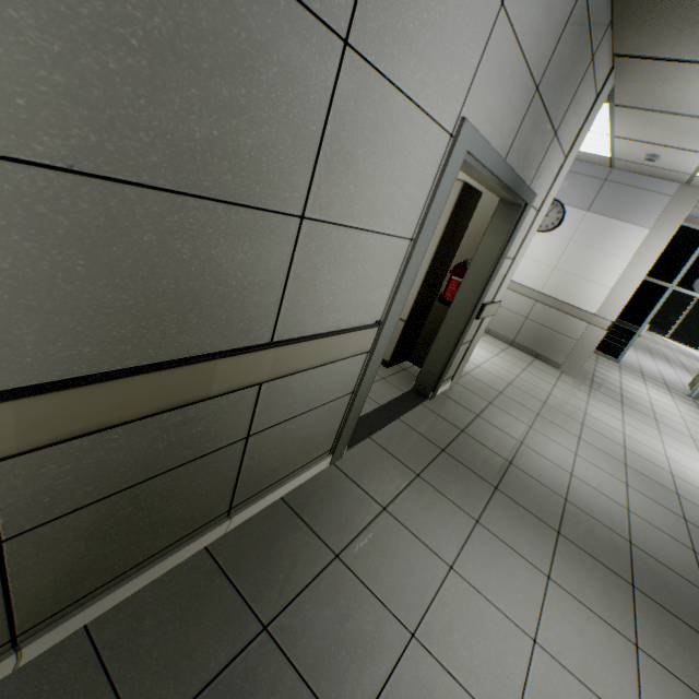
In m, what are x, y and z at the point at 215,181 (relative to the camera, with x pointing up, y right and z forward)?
(0.43, -0.35, 0.90)

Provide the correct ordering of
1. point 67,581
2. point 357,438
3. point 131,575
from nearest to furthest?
point 67,581 < point 131,575 < point 357,438

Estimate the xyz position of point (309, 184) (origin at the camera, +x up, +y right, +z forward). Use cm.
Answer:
(54, -13, 114)

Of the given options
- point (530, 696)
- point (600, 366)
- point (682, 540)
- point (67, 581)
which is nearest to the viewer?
point (67, 581)

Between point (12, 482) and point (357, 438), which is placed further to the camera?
point (357, 438)

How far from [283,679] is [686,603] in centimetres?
281

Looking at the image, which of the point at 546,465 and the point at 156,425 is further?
the point at 546,465

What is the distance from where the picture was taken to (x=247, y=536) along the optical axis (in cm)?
184

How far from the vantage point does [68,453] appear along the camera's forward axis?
3.17ft

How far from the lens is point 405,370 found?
14.2ft

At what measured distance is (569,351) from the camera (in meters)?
6.36

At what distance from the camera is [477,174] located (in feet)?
7.03

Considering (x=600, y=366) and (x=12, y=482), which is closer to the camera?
(x=12, y=482)

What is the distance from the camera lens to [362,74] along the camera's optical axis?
1.08m

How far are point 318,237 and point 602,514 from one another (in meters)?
3.38

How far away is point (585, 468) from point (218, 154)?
4.25 m

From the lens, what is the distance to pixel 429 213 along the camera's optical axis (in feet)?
5.83

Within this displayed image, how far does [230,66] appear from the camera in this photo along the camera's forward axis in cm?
80

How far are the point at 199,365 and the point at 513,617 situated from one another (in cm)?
214

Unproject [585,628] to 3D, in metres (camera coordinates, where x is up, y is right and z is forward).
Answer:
(-1.59, 1.35, 2.00)

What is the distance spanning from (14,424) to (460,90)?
6.29 ft

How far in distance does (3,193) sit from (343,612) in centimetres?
195

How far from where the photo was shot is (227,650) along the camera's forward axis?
4.62ft
